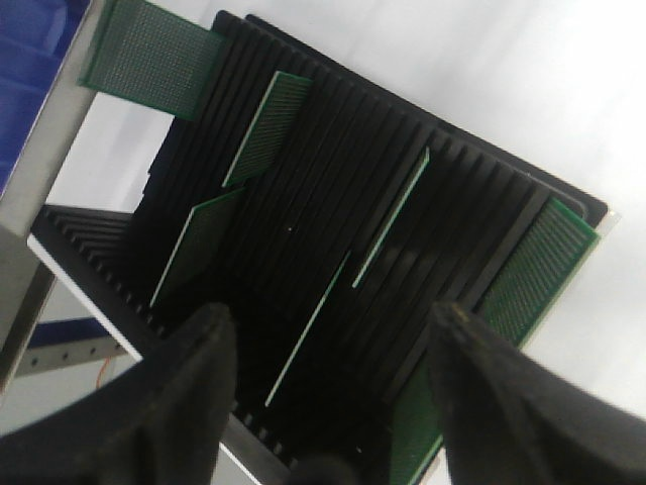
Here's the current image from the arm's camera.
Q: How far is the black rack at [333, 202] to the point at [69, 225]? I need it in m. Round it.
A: Straight line: 0.16 m.
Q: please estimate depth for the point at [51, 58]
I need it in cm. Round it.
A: I'd say 39 cm.
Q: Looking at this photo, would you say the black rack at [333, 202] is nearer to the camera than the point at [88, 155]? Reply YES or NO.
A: YES
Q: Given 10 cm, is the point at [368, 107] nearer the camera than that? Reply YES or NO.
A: NO
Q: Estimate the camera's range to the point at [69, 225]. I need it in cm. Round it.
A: Roughly 30 cm from the viewpoint.
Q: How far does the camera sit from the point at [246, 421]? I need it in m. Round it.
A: Roughly 0.23 m.
